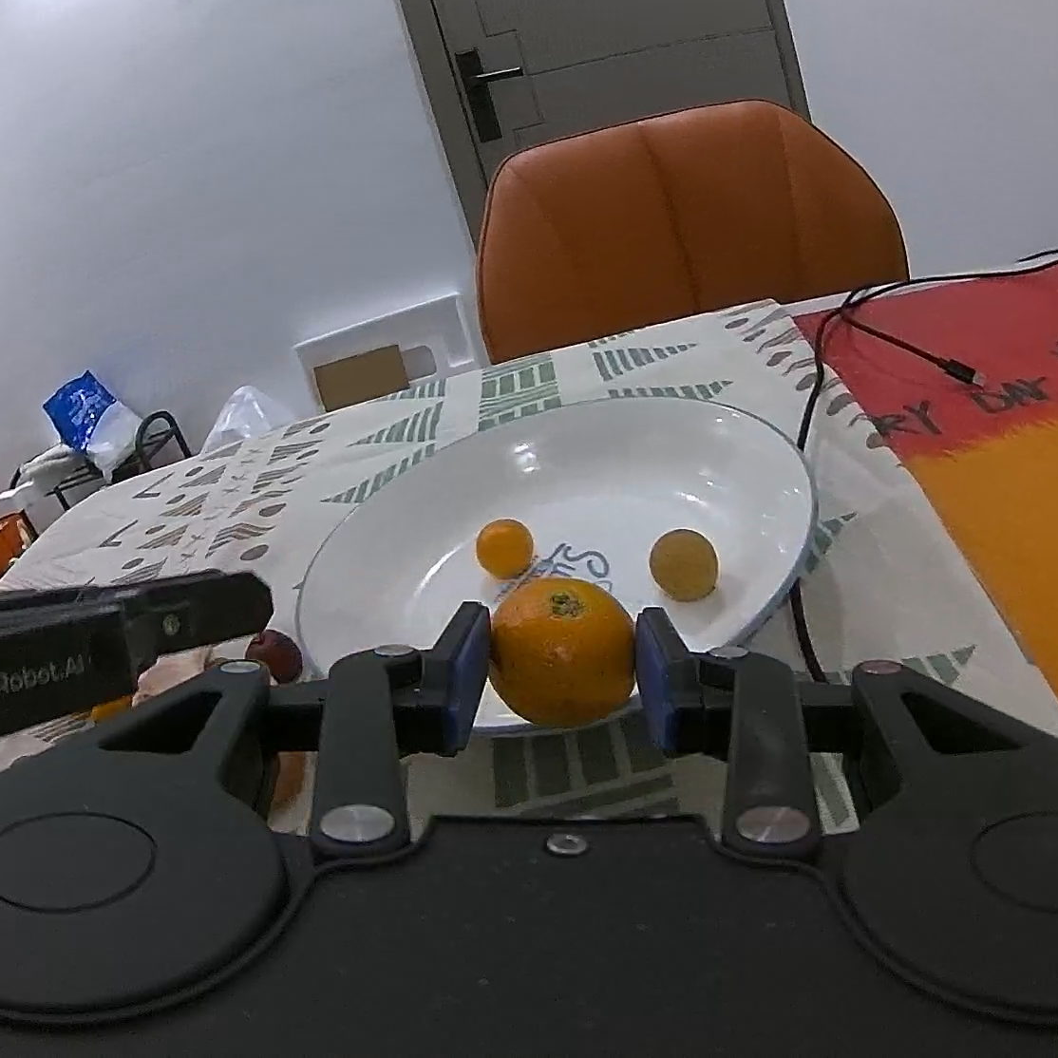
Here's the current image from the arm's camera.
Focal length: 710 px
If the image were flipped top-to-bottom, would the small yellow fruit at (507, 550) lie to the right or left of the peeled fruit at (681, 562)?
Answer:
Left
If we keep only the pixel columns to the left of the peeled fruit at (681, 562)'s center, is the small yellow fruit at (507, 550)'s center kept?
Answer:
Yes
